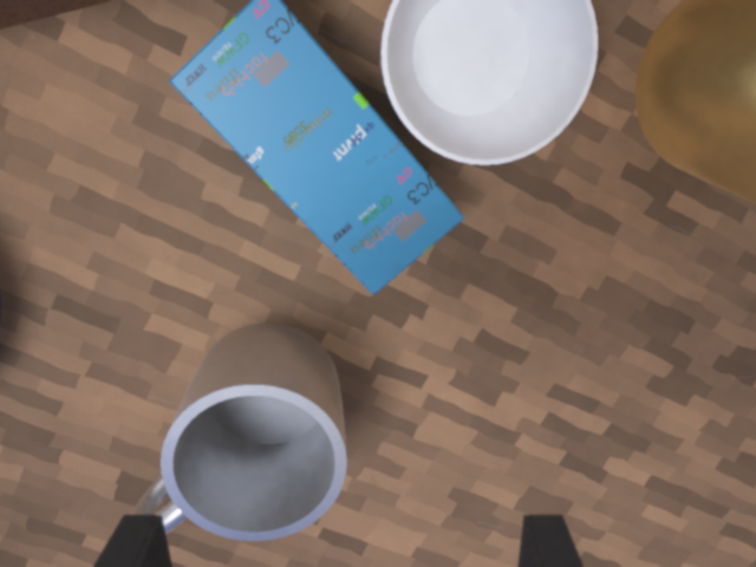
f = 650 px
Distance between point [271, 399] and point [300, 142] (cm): 13.8
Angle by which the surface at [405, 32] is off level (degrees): 49
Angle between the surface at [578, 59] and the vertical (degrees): 9
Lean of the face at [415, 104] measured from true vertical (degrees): 36
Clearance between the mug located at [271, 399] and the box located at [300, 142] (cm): 4.4
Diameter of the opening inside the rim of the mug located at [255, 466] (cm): 6.4
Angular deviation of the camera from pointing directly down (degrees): 20
